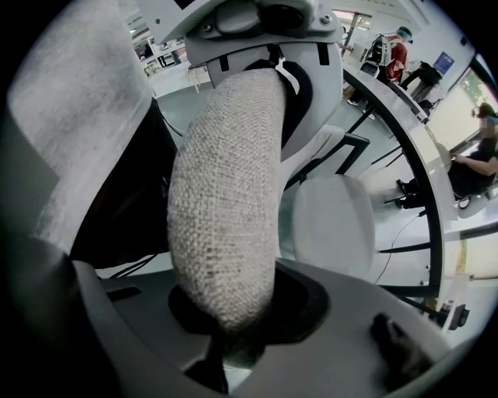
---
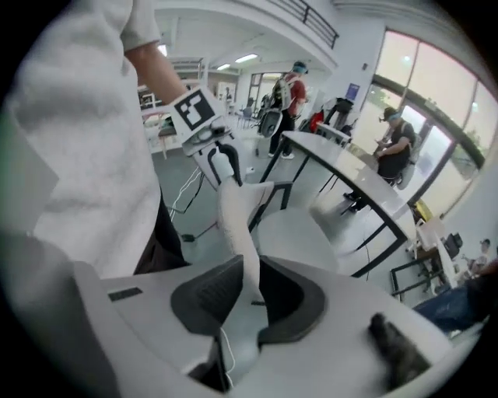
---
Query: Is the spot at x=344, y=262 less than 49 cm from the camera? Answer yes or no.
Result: no
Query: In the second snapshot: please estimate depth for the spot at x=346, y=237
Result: 122.6 cm
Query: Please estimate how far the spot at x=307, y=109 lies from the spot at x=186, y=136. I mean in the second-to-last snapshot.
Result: 10.8 cm
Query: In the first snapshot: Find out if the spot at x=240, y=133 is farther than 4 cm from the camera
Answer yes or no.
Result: yes
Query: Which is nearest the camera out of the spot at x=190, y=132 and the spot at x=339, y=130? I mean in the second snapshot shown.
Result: the spot at x=190, y=132
